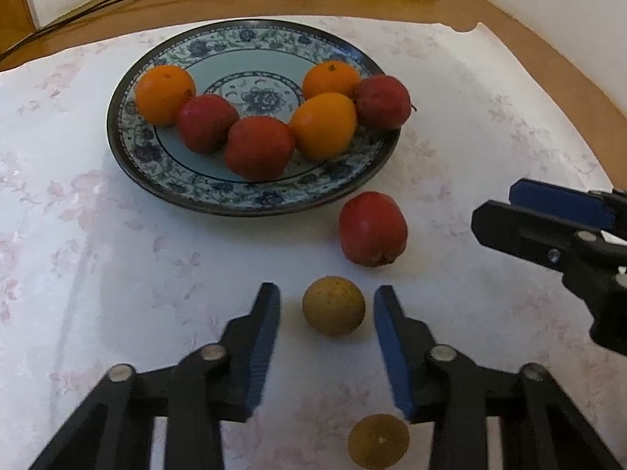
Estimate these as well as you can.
Query: Between the matt floral cloth at (61, 272) and the image centre, which has the larger pixel x-coordinate, the object or the centre?
Result: the centre
Query: In a NumPy image array indexed as img[row, col] with row 0 at the top, is the row index of the red fruit at (372, 223) smaller than that of the small brown round fruit at (332, 300)?
Result: yes
